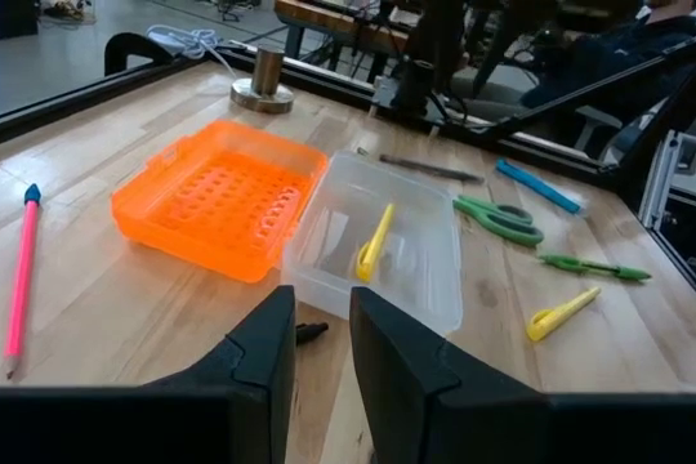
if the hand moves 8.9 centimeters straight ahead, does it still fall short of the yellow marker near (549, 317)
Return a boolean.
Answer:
true
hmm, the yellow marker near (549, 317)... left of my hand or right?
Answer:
Pretty sure it's right.
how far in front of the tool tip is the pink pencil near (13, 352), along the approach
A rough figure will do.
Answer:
The pink pencil near (13, 352) is 9 centimeters ahead.
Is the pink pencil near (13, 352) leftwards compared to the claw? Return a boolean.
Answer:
true
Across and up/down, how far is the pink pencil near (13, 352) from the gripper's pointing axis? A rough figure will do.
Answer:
Shift 16 centimeters left and 8 centimeters down.
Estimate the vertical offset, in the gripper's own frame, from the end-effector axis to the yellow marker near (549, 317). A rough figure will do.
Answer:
Shift 13 centimeters down.
